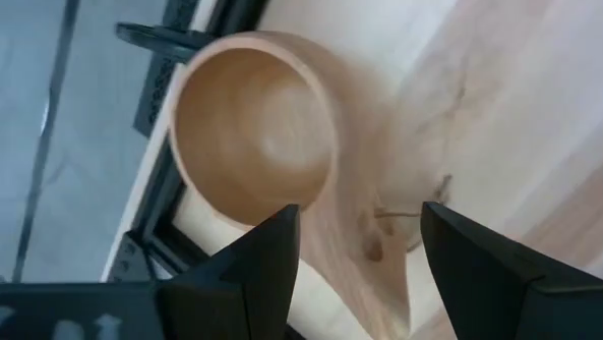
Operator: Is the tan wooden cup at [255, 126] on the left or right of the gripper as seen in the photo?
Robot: Left.
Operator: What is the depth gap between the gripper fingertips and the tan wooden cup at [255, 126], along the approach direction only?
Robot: About 10.1 centimetres.
